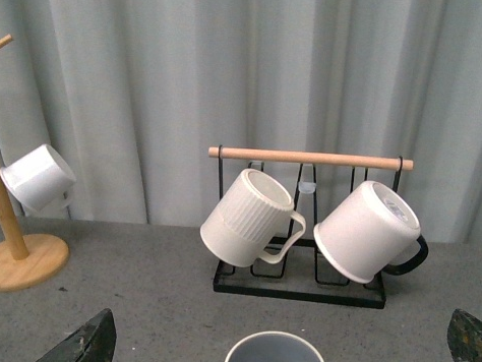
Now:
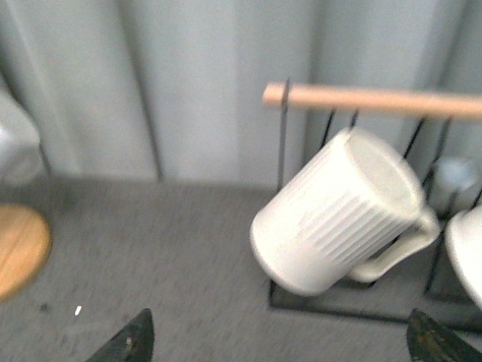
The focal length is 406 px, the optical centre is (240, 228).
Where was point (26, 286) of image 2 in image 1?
[50, 278]
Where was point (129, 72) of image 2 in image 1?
[134, 149]
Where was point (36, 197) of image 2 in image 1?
[60, 231]
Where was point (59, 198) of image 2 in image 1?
[76, 232]
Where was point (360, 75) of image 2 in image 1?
hidden
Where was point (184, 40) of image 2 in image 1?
[169, 130]
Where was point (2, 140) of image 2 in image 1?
[58, 174]
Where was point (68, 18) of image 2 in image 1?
[103, 115]
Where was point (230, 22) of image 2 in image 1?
[196, 120]
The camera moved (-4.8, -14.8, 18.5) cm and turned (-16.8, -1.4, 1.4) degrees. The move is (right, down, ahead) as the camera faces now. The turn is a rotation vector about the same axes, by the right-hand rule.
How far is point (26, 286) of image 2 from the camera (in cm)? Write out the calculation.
In image 1: (50, 278)
Lens distortion: small
With the camera's turn undone = (50, 278) rotated by (16.8, 1.4, -1.4) degrees = (61, 163)
Shift in y = 163 - 286 = -123 px
Pixels from centre = 163 - 228 = -65 px
Depth = (focal length · move down - pixels from centre · move ahead) / shift = (406 · (-14.8) - (-65) · 18.5) / (-123) = (-6008.8 - (-1202.5)) / (-123) = -4806.3 / (-123) = 39.1 cm
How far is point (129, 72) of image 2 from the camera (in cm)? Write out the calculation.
In image 1: (134, 149)
Lens distortion: small
With the camera's turn undone = (134, 149) rotated by (16.8, 1.4, -1.4) degrees = (130, 18)
Shift in y = 18 - 72 = -54 px
Pixels from centre = 18 - 228 = -210 px
Depth = (focal length · move down - pixels from centre · move ahead) / shift = (406 · (-14.8) - (-210) · 18.5) / (-54) = (-6008.8 - (-3885)) / (-54) = -2123.8 / (-54) = 39.3 cm
